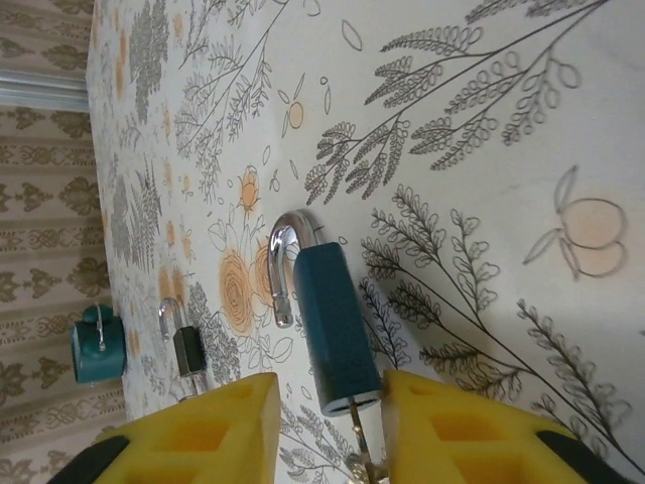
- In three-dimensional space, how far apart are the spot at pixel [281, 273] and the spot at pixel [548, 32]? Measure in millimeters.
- roughly 110 mm
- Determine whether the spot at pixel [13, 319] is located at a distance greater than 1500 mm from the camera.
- nope
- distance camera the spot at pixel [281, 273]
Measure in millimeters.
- 149 mm.
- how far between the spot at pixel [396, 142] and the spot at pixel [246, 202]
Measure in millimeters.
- It's about 94 mm.
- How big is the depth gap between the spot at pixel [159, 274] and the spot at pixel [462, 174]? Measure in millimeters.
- 242 mm.
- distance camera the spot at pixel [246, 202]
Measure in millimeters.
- About 177 mm.
